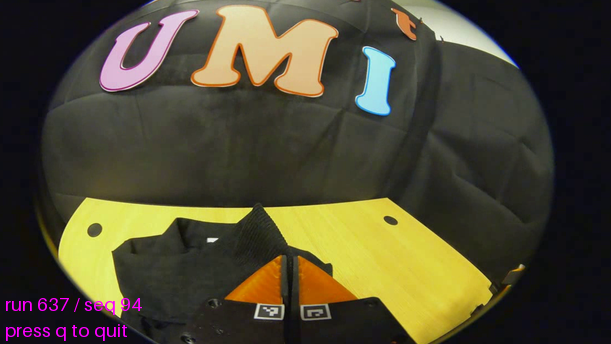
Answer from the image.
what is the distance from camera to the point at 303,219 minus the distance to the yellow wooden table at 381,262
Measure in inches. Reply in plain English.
Approximately 4.6 inches.

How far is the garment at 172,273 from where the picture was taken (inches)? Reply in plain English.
Roughly 6.8 inches from the viewpoint.

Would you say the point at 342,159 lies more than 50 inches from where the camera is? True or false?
False.

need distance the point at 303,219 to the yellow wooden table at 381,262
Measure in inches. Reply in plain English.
About 9.1 inches apart.

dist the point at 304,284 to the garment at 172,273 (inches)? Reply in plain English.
That's roughly 9.9 inches.

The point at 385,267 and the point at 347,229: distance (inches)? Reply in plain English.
About 6.2 inches apart.

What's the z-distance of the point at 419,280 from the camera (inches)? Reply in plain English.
About 10.2 inches from the camera.

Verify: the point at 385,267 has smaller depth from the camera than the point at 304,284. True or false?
False.

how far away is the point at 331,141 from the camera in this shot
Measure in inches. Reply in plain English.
Looks like 19.5 inches.

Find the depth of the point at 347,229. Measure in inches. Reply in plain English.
16.7 inches, roughly.

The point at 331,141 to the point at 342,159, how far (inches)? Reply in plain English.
Straight line: 3.2 inches.

